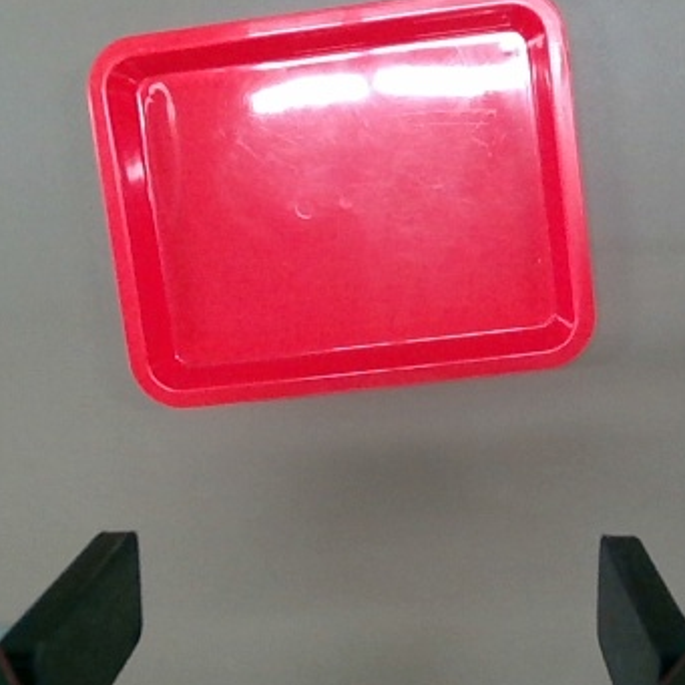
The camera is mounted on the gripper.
How close are the fingertips to the red tray at <344, 382>, distance-wise? (in centimetres) Roughly is fine. Don't use digits.
Thirty-nine centimetres
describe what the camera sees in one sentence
A shiny red rectangular tray with rounded corners lies on a plain grey surface, with two dark gripper fingers at the bottom corners.
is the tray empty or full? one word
Empty
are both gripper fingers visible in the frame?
Yes, both are visible.
